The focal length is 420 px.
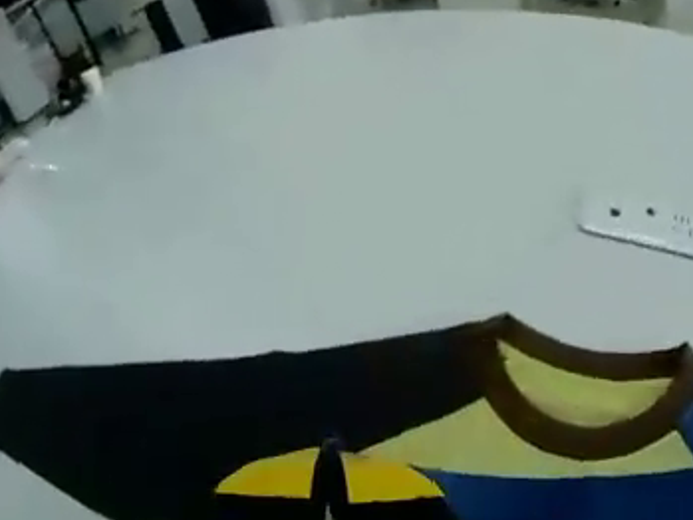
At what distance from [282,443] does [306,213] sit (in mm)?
207

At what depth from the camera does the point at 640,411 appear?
0.175 meters

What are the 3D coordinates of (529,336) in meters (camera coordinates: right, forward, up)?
(0.108, 0.229, -0.044)

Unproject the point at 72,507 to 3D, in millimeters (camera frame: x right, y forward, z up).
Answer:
(-193, 213, -175)

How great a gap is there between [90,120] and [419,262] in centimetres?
100.9

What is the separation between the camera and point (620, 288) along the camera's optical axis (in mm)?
236

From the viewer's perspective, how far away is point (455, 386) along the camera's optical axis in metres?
0.222

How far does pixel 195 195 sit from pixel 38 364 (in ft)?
0.821

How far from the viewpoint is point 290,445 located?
22.1 cm

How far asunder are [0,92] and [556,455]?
331.50 inches

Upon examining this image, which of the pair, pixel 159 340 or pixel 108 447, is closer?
pixel 108 447

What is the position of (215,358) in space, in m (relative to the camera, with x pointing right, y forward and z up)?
(-0.092, 0.281, -0.069)

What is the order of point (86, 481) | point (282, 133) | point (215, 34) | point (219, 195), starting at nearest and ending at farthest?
point (86, 481) < point (219, 195) < point (282, 133) < point (215, 34)

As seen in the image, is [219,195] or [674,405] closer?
[674,405]

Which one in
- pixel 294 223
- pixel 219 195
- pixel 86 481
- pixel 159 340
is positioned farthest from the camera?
pixel 219 195

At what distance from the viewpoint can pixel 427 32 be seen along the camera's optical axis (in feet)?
2.111

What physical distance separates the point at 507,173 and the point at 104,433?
384 mm

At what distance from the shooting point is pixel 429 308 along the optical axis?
268 millimetres

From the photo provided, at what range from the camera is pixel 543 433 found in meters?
0.187

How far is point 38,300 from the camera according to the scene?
0.397m

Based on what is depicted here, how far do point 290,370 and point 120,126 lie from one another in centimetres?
73.7

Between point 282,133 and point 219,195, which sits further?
point 282,133

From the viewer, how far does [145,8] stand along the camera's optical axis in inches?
105.93
